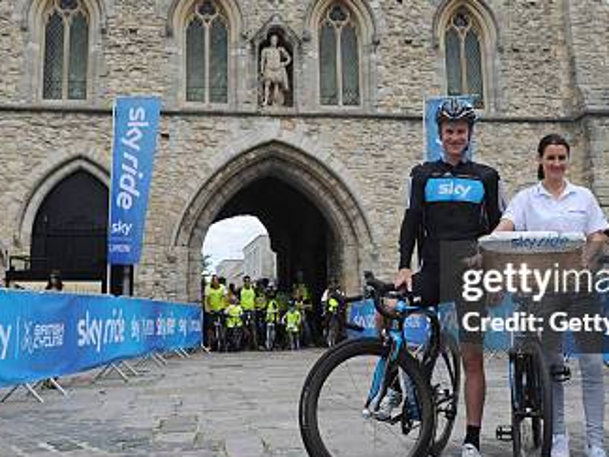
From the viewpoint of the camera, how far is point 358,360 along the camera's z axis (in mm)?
3620

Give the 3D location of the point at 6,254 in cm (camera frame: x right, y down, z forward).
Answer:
(-577, 49, 1546)

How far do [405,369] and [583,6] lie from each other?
52.7 ft

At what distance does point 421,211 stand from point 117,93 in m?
13.3

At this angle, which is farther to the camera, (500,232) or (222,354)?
(222,354)

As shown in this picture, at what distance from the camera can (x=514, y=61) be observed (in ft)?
57.0

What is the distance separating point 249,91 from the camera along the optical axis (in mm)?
16669

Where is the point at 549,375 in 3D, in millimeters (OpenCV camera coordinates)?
(1130, 672, 3605)

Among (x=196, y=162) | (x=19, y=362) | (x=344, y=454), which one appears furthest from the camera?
(x=196, y=162)

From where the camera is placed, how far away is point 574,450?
179 inches

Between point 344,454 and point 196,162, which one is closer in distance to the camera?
point 344,454

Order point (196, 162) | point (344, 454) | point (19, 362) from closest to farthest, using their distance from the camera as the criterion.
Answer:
1. point (344, 454)
2. point (19, 362)
3. point (196, 162)

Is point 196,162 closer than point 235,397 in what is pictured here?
No

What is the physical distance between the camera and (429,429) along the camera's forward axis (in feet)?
11.8

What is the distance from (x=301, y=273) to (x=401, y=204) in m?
6.68

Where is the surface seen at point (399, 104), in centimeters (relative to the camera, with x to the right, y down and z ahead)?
(209, -273, 1694)

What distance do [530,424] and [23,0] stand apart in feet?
50.5

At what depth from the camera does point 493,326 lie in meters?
3.80

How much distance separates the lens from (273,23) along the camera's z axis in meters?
16.7

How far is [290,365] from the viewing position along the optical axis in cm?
1262

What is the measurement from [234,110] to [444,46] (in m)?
5.12

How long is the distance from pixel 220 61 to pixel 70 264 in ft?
17.5

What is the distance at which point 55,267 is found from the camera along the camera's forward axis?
16.1 m
